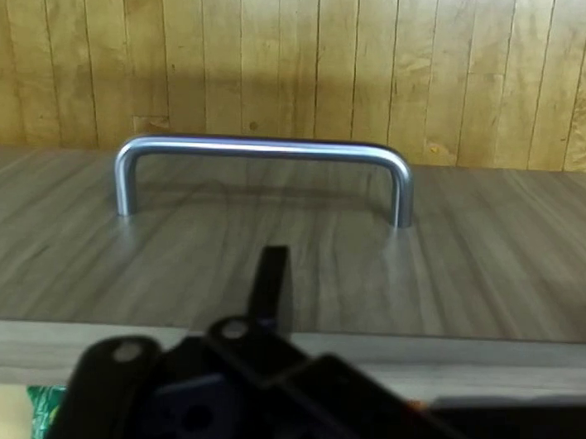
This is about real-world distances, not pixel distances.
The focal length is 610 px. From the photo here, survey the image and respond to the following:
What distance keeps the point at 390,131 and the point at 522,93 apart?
0.677ft

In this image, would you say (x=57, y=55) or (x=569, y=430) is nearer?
(x=569, y=430)

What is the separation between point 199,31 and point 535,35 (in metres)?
0.490

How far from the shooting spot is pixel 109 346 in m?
0.112

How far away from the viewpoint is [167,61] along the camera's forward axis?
90.9 centimetres

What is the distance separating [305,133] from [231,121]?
0.115 m

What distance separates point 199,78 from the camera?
3.001ft

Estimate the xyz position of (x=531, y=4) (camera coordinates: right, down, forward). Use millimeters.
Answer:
(341, -308, 838)

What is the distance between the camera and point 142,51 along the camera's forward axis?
2.976ft

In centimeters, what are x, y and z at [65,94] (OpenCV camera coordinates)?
(-34.0, -18.9, 93.8)

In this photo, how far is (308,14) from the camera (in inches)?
34.21

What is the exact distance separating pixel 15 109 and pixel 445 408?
3.229ft

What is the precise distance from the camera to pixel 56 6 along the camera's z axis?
896mm

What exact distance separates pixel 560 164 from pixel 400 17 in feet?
1.125

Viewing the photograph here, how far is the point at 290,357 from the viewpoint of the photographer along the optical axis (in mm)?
108

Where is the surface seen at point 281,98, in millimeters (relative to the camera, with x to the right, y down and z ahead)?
(-16, -183, 916)

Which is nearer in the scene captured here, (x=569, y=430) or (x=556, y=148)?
(x=569, y=430)

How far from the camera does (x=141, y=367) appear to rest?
0.353ft

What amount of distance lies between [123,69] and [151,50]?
5.1 centimetres

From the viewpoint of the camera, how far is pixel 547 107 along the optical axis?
2.929 feet
